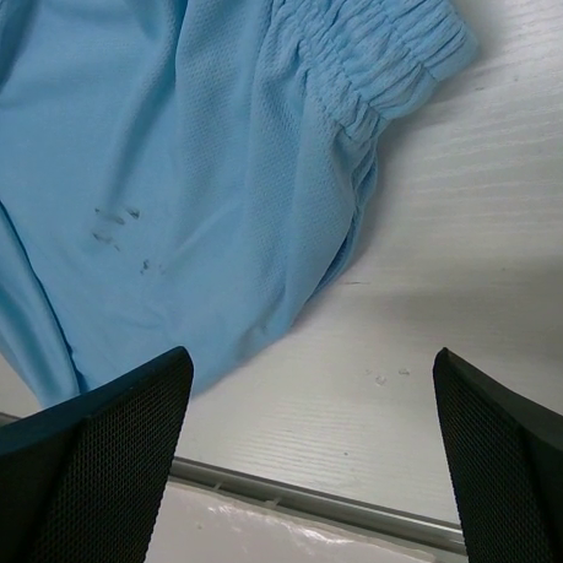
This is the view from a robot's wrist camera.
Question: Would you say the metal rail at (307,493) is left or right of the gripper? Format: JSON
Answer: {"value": "left"}

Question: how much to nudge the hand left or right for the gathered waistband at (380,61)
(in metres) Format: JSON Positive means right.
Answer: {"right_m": 0.021}

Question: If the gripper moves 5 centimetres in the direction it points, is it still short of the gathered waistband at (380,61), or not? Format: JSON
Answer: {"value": true}

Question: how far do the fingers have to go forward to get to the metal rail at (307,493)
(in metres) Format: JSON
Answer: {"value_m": 0.026}

